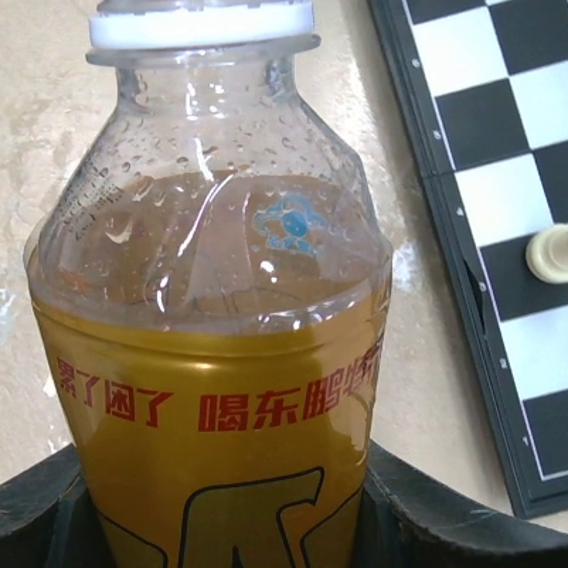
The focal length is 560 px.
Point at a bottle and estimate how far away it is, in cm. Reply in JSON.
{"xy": [210, 255], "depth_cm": 6.7}
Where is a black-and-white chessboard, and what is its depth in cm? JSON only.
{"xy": [537, 102], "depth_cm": 25.0}
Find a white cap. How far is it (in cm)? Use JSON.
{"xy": [150, 21], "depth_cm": 6.5}
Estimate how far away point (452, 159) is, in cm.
25.1
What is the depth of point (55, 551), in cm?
6.9
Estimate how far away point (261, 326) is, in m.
0.07
